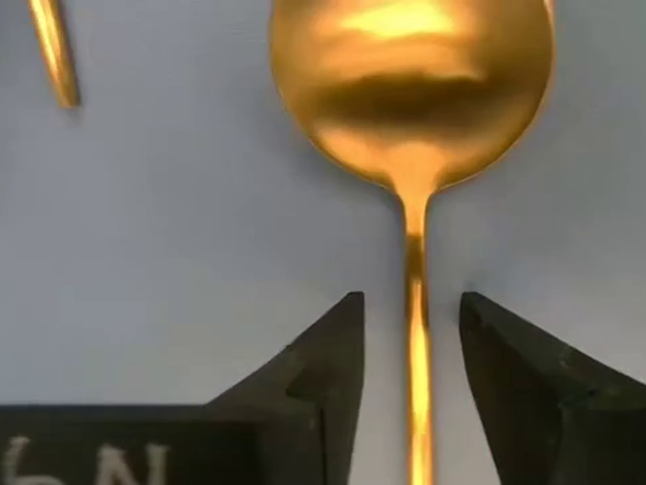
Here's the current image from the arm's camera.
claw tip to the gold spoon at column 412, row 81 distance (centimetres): 5
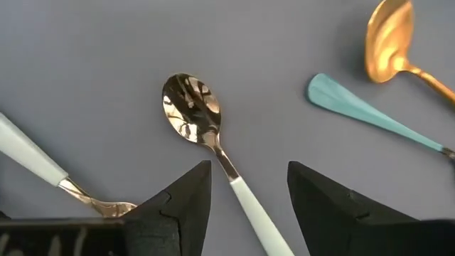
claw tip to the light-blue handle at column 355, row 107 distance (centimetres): 9
